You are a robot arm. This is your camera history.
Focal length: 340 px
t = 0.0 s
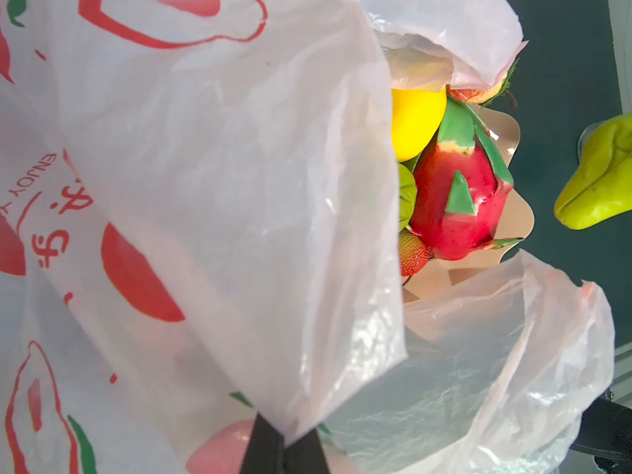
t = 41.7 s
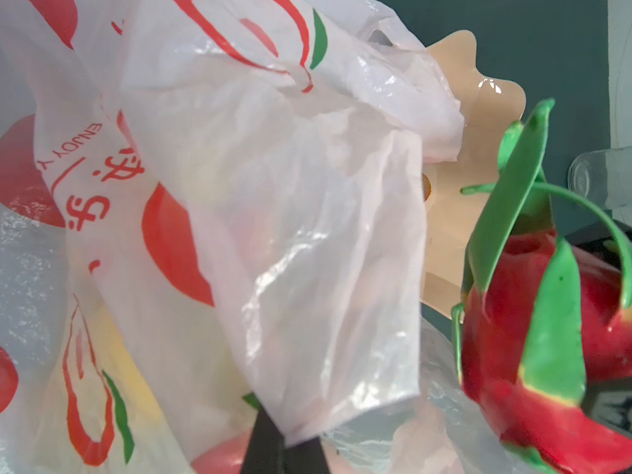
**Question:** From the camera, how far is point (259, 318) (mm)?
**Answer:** 89 mm

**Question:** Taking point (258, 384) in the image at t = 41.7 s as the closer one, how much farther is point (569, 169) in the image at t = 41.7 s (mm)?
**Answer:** 486 mm

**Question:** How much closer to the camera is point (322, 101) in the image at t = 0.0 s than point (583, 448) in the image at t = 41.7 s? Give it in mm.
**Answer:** 93 mm

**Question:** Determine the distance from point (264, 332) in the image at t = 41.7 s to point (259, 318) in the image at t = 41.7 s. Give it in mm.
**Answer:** 4 mm

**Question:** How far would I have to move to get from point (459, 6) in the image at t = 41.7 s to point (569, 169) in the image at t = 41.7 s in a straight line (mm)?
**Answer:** 312 mm

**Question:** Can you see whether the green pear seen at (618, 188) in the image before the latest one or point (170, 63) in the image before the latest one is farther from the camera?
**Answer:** The green pear seen at (618, 188) in the image before the latest one

